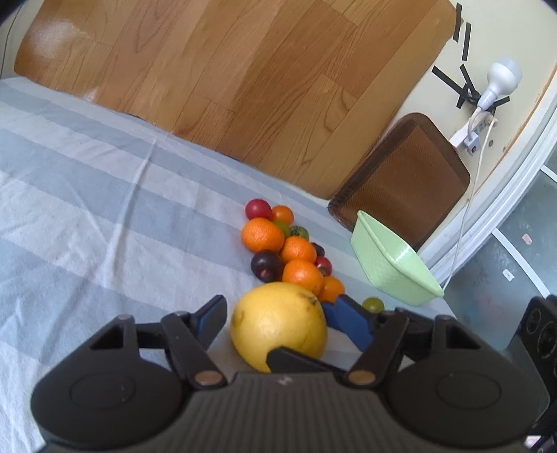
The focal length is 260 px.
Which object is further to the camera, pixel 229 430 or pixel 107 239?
pixel 107 239

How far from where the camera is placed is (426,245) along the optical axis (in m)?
0.762

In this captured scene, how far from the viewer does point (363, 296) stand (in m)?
0.324

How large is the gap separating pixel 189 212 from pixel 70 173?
0.416ft

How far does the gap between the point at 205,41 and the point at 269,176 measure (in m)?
0.288

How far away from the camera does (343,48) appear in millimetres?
360

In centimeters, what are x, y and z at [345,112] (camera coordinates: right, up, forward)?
(11.6, 24.0, 44.2)

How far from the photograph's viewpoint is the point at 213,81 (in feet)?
1.187

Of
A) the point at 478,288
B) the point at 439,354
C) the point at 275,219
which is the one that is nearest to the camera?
the point at 439,354

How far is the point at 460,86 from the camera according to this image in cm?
42.9

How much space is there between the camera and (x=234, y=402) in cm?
4.9

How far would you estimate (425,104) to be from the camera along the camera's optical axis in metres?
0.451

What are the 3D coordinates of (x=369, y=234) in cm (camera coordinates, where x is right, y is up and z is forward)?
(13.2, 0.8, 38.9)

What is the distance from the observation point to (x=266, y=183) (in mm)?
449

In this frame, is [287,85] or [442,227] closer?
[287,85]

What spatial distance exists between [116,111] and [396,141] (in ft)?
1.740

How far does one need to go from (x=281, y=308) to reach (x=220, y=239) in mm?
121
